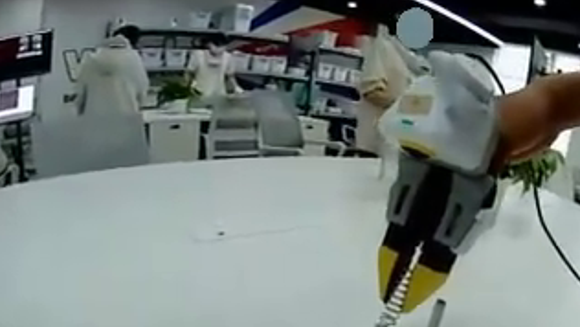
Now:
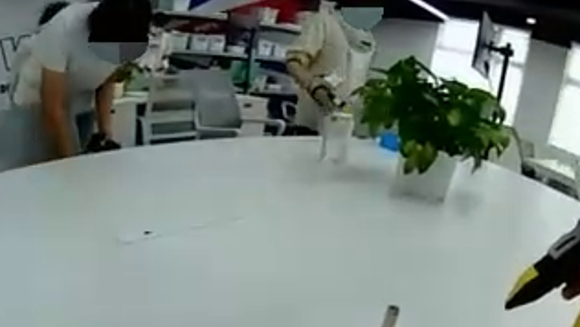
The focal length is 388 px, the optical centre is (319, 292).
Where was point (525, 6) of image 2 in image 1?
[576, 31]
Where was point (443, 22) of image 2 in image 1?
[498, 48]
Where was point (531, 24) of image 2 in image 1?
out of view
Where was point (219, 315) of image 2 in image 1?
[285, 303]
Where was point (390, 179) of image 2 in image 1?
hidden
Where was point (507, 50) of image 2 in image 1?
[558, 75]
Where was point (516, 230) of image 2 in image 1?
[565, 253]
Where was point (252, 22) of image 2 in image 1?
[312, 45]
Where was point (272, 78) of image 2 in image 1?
[332, 100]
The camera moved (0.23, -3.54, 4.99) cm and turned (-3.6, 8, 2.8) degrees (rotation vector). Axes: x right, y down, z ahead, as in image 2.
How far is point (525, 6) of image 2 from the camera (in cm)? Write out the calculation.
Same point in image 1: (576, 31)
Lens distortion: too large to triangulate
Depth ≈ 360.8 cm
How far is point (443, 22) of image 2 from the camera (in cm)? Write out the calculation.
Same point in image 1: (498, 48)
Lens distortion: too large to triangulate
Depth ≈ 503.9 cm
